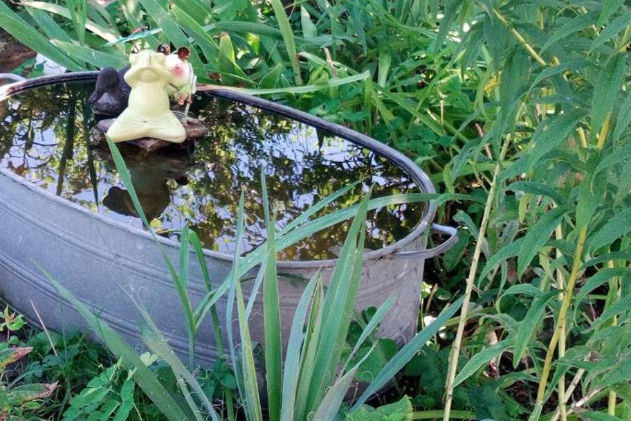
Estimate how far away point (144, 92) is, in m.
2.576
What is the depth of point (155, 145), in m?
2.666
